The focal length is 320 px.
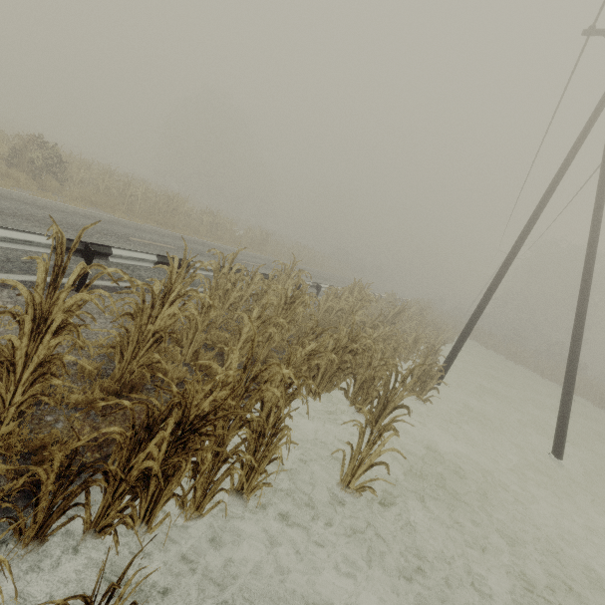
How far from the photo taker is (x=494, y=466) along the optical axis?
808 cm

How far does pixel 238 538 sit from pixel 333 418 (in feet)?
11.7

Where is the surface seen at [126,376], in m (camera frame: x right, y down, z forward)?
(-2.08, 0.87, 3.78)

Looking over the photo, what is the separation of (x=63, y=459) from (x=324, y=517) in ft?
10.2

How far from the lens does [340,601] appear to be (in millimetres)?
3325

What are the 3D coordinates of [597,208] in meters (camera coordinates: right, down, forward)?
(8.73, -2.78, 9.37)

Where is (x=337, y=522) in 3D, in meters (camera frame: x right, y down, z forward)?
(0.46, 2.89, 4.24)

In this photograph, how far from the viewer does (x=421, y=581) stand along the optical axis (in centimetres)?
398

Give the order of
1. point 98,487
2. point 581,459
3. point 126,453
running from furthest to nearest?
1. point 581,459
2. point 98,487
3. point 126,453

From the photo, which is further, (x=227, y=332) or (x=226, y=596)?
(x=227, y=332)

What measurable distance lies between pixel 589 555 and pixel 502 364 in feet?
89.1

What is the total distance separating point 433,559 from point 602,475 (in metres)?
11.5

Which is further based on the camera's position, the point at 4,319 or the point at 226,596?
the point at 4,319

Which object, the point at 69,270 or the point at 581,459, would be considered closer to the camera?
the point at 69,270

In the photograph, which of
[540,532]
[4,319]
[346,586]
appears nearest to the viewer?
[346,586]

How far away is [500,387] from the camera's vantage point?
19.5 meters

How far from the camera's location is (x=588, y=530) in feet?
23.3

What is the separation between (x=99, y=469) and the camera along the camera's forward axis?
92.3 inches

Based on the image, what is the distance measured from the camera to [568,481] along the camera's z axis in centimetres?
937

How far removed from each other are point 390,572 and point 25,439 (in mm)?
4232
